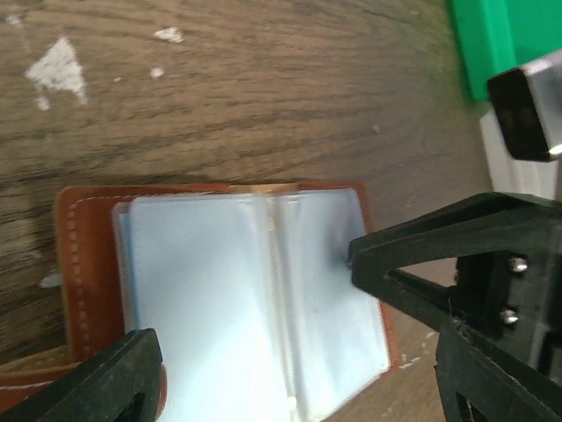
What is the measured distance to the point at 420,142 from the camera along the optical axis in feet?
0.935

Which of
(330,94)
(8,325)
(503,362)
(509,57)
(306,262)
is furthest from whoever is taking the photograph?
(509,57)

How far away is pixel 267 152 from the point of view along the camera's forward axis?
0.169 meters

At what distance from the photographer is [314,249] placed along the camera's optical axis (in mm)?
172

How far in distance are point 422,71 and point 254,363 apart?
0.261 meters

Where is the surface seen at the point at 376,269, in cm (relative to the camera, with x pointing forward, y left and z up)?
(16.5, -4.1, -2.5)

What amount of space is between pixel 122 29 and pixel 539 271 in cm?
16.5

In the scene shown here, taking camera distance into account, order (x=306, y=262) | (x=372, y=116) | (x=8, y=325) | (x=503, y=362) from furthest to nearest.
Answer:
(x=372, y=116), (x=306, y=262), (x=8, y=325), (x=503, y=362)

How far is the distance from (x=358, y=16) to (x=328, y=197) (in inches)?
5.08

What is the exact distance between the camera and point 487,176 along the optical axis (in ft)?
1.307

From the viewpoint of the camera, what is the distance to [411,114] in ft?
0.912

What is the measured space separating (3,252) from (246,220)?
0.237 feet

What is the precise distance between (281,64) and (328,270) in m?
0.098

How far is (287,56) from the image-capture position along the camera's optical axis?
0.185m

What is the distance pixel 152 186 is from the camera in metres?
0.129

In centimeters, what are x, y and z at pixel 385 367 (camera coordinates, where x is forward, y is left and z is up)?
(19.8, -5.4, -8.1)

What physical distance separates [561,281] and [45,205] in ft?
0.551

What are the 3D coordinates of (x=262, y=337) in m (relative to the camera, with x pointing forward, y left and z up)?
(0.142, 0.007, -0.046)

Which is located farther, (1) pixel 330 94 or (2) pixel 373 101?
(2) pixel 373 101

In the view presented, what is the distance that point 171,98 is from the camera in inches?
5.42

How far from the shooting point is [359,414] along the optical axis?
0.654ft

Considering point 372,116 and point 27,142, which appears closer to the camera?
point 27,142

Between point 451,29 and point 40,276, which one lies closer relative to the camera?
point 40,276
